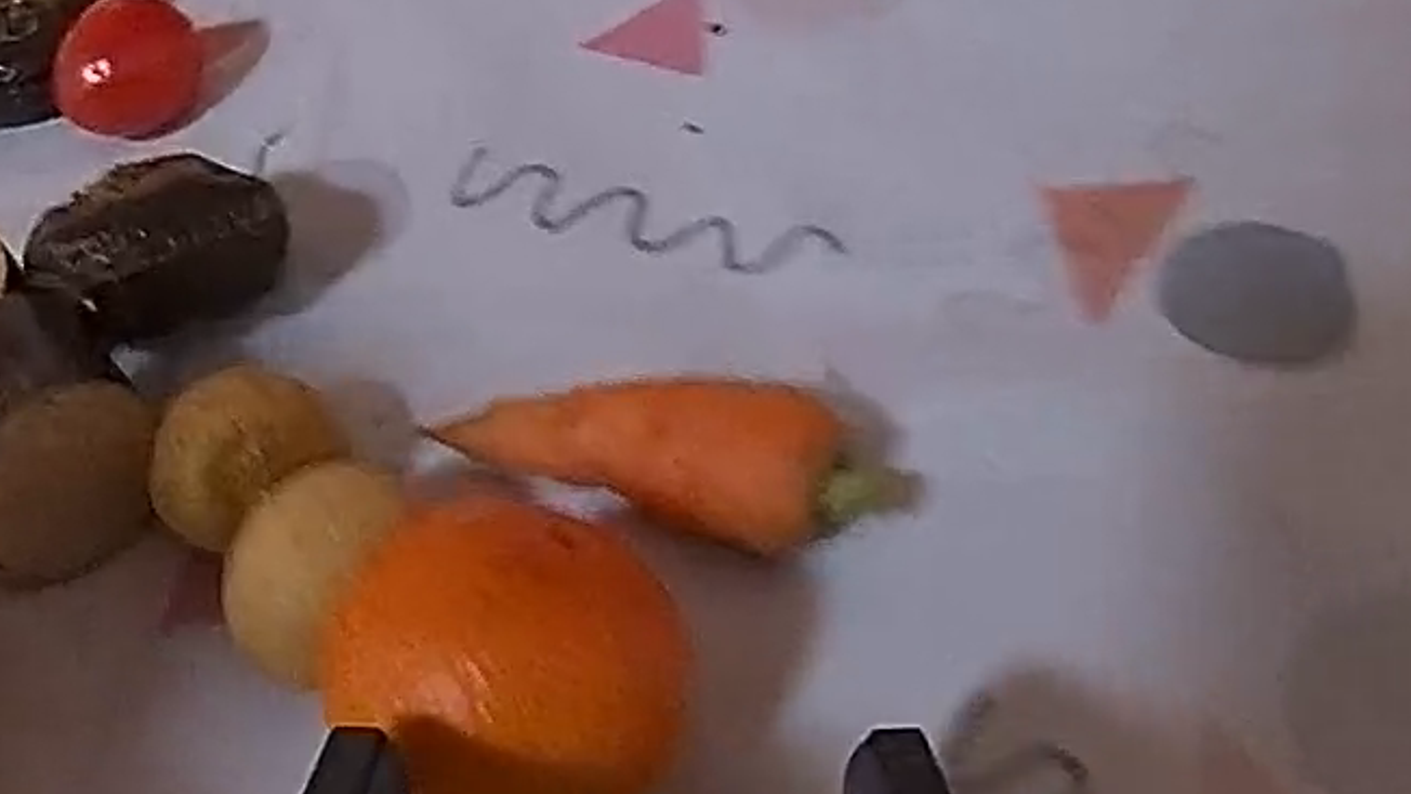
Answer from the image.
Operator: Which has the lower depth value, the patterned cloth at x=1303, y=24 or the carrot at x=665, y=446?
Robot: carrot
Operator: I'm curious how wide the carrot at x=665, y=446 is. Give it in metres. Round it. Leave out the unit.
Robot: 0.02
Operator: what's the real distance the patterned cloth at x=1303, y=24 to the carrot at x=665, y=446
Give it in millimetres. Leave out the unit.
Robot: 147
